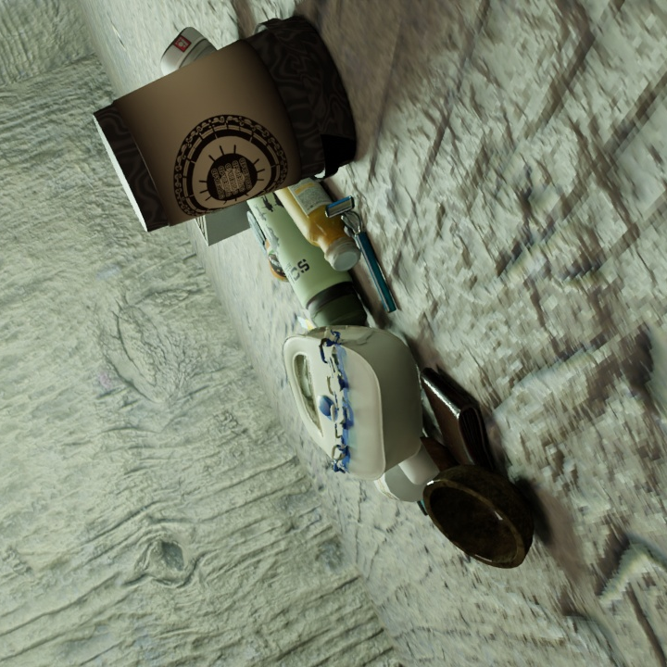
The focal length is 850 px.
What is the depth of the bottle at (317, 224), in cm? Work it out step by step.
Opposite edges: (294, 184), (350, 270)
Real size parallel to the image plane: about 12.6 cm
Apparent size = sqrt((350 - 294)^2 + (270 - 184)^2) = 103 px
Depth = focal length * real size / apparent size = 850 * 12.6 / 103 = 104.0 cm
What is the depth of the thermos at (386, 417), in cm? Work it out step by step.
Opposite edges: (384, 331), (412, 483)
Real size parallel to the image plane: about 20.6 cm
Apparent size = sqrt((412 - 384)^2 + (483 - 331)^2) = 155 px
Depth = focal length * real size / apparent size = 850 * 20.6 / 155 = 113.0 cm
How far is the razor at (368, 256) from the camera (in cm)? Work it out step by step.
Opposite edges: (342, 198), (388, 313)
Real size parallel to the image plane: about 14.2 cm
Apparent size = sqrt((388 - 342)^2 + (313 - 198)^2) = 124 px
Depth = focal length * real size / apparent size = 850 * 14.2 / 124 = 97.3 cm
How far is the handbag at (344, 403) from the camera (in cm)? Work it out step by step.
Opposite edges: (357, 325), (357, 478)
Real size parallel to the image plane: about 19.2 cm
Apparent size = 478 - 325 = 153 px
Depth = focal length * real size / apparent size = 850 * 19.2 / 153 = 106.7 cm
